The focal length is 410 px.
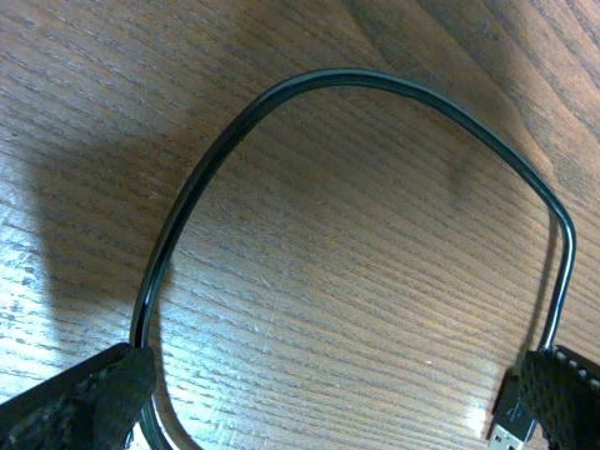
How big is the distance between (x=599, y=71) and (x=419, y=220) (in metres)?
0.092

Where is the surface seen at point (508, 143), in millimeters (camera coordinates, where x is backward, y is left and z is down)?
(-137, -74, -29)

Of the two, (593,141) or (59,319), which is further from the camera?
(593,141)

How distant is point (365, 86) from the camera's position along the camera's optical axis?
12.0cm

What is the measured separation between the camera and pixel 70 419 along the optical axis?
0.251ft

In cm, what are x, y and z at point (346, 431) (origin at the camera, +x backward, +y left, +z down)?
(-14.5, -1.7, 7.5)

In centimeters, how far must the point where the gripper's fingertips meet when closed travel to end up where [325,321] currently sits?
3.8

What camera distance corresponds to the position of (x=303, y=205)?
0.402ft

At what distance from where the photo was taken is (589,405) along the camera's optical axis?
71 mm

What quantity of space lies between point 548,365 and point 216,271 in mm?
89

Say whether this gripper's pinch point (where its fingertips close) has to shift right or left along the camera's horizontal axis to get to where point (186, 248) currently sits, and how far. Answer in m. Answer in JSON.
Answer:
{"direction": "left", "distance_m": 0.040}

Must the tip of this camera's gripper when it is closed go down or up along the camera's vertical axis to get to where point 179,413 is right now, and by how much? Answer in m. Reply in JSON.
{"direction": "down", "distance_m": 0.023}

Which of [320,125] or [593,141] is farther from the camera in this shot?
[593,141]

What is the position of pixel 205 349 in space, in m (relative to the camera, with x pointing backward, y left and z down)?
(-0.124, 0.028, 0.037)

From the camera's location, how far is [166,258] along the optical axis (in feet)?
0.377

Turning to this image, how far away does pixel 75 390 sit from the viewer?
3.05 inches

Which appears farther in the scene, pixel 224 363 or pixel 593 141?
pixel 593 141

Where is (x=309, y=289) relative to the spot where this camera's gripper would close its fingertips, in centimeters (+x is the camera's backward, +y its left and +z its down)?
(-3.4, 0.5, -1.4)

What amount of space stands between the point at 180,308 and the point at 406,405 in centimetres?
9.2

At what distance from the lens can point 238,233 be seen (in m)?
0.119

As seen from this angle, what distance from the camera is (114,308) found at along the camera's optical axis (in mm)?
115

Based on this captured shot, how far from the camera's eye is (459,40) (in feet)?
0.408

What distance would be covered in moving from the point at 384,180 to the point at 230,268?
0.178 feet

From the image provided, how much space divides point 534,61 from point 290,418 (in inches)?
5.84

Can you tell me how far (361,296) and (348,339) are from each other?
0.051 ft
